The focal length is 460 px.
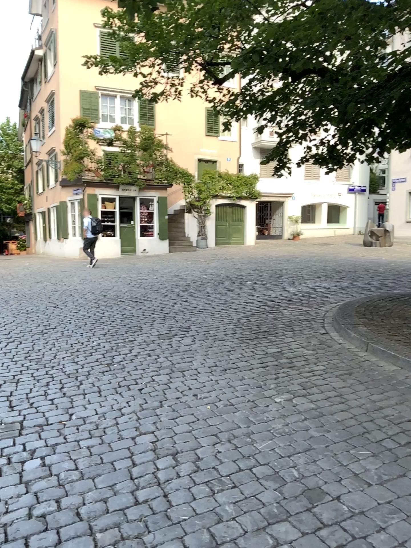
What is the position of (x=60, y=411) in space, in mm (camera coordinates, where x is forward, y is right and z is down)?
(3521, -1130, 1070)

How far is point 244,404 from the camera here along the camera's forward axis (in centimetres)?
356

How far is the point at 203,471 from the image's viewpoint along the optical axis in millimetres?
2629

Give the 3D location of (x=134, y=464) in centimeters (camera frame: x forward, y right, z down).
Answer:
(272, -43, 115)

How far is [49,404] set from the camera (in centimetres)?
365

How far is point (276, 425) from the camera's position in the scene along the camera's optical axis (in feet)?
10.4

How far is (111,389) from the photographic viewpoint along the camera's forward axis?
3939 millimetres

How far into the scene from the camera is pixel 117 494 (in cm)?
244

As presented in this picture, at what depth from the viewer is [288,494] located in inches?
94.7

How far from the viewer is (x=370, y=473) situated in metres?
2.60

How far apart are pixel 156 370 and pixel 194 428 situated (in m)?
1.32

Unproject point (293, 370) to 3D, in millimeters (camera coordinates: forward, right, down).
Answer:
(4309, 821, 925)

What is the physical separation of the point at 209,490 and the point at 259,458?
434mm

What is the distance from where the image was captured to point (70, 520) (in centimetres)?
224

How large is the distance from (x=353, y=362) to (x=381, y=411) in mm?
1115
